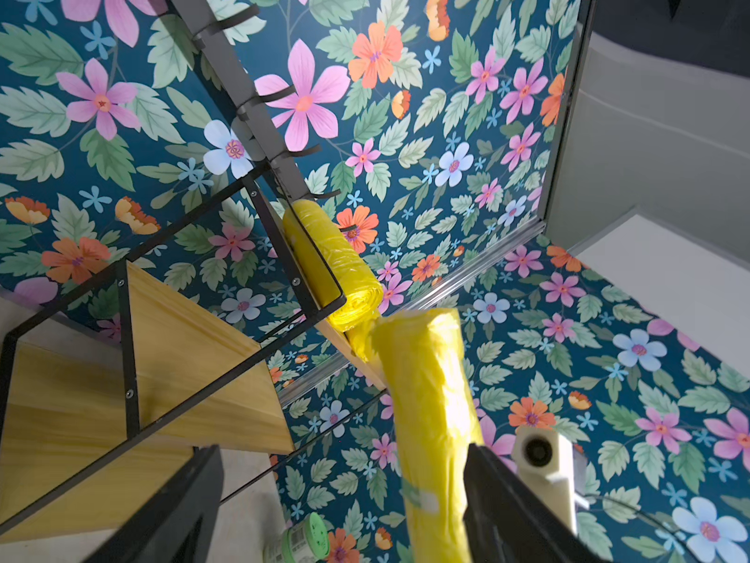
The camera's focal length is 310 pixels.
To center the gripper on the yellow roll at 419,345, go left or right?
A) left
B) right
Answer: B)
How far must the end effector move forward until its tips are level with the yellow roll at 419,345?
A) 39.5 centimetres
B) 13.2 centimetres
C) 22.8 centimetres
D) 7.7 centimetres
Answer: D)
